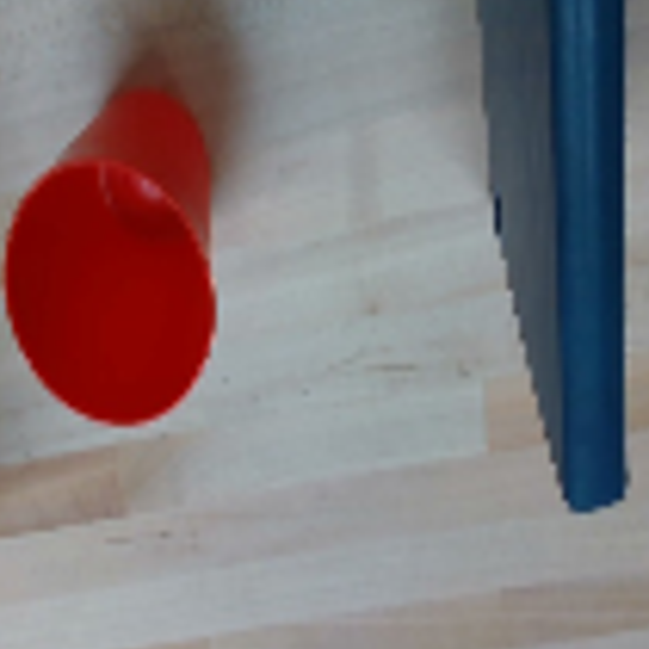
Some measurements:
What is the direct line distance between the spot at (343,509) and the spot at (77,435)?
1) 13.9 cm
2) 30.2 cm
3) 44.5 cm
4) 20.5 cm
1
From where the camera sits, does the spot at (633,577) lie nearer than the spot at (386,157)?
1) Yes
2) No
2
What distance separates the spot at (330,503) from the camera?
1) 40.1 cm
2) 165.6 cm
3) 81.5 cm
1
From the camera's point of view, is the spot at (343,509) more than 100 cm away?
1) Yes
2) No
2
